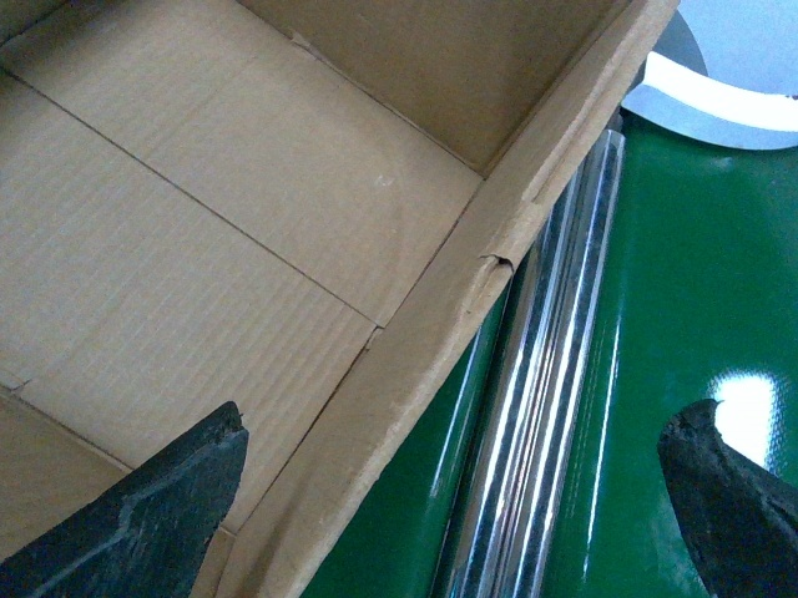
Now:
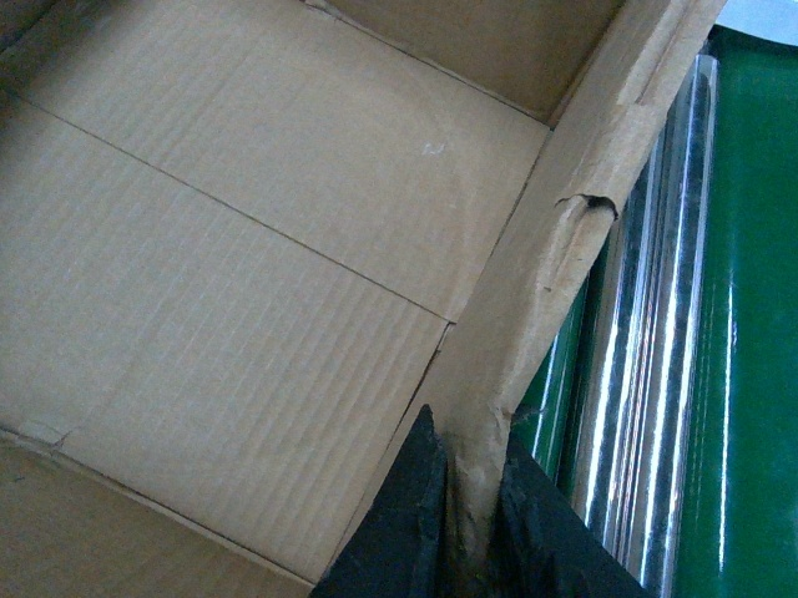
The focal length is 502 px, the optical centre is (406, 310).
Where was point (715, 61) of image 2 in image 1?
[623, 138]
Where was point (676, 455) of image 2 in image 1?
[561, 452]
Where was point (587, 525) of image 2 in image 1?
[484, 503]
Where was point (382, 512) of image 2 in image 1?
on the gripper
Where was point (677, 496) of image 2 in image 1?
[559, 485]
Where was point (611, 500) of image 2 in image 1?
[505, 483]
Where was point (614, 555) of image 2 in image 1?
[502, 528]
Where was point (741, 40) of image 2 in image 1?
[646, 124]
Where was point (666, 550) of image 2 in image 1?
[545, 527]
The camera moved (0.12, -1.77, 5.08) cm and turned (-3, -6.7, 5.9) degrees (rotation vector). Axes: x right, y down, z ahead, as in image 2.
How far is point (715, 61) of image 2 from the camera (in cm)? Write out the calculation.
Same point in image 1: (623, 138)
Lens distortion: small
With the camera's turn undone = (623, 138) rotated by (3, 6.7, -5.9) degrees = (680, 70)
Disparity in x = 680 - 715 = -35 px
Pixels from centre = 680 - 406 = 274 px
Depth = (focal length * move right - pixels from centre * move ahead) / disparity = (502 * 0.12 - 274 * 5.08) / (-35) = (60.24 - 1391.92) / (-35) = -1331.68 / (-35) = 38.0 cm
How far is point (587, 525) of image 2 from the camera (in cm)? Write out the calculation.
Same point in image 1: (484, 503)
Lens distortion: small
With the camera's turn undone = (484, 503) rotated by (3, 6.7, -5.9) degrees = (562, 466)
Disparity in y = 466 - 525 = -59 px
Pixels from centre = 466 - 310 = 156 px
Depth = (focal length * move down - pixels from centre * move ahead) / disparity = (502 * (-1.77) - 156 * 5.08) / (-59) = (-888.54 - 792.48) / (-59) = -1681.02 / (-59) = 28.5 cm
